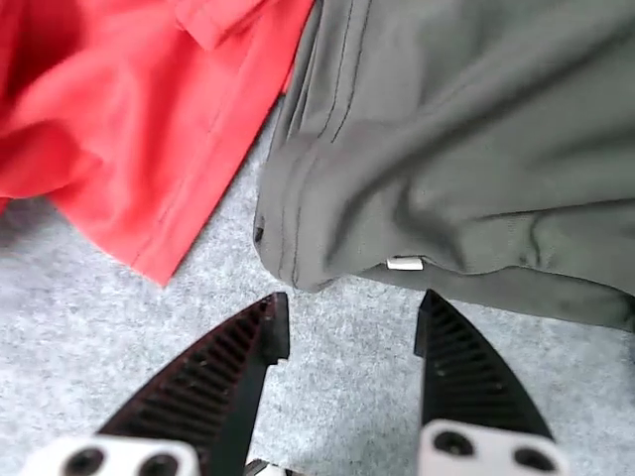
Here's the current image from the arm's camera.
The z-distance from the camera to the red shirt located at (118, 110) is 168 mm.
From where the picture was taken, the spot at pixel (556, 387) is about 248 mm away.
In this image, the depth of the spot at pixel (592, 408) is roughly 253 mm.
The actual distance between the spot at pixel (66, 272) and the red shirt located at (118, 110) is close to 97 mm.
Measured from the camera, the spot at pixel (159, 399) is 87 mm away.
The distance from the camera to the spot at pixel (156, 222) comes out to 200 mm.
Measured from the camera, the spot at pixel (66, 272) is 222 mm away.
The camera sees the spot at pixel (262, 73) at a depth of 175 mm.
